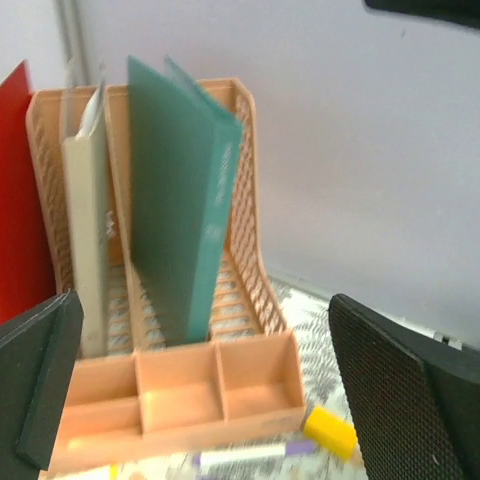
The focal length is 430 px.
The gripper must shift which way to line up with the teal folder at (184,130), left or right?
My answer: left.
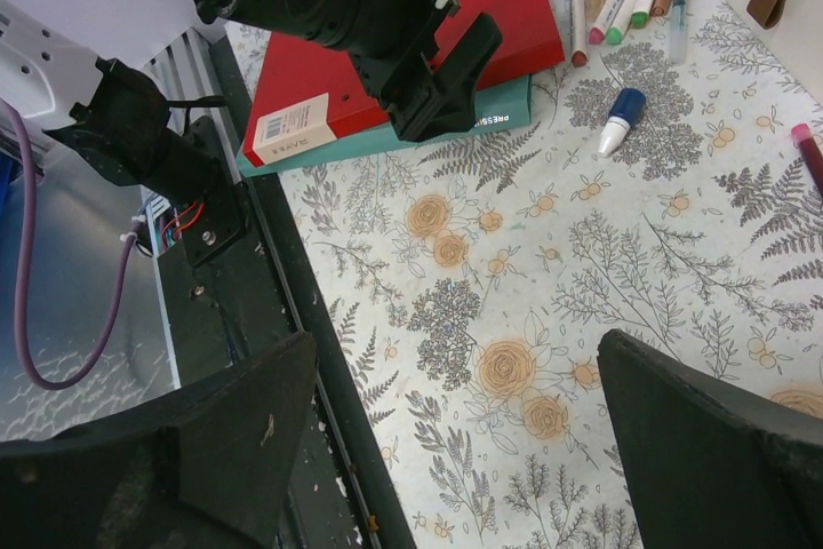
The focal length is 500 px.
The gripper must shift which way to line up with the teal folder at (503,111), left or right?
My answer: right.
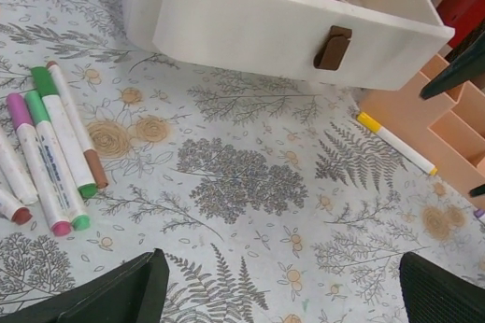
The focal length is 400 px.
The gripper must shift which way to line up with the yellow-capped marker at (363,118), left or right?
My answer: right.
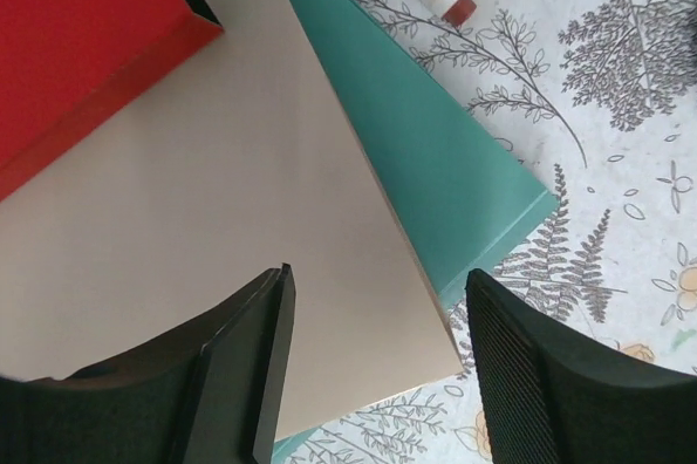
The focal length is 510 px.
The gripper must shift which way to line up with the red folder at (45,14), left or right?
My answer: left.
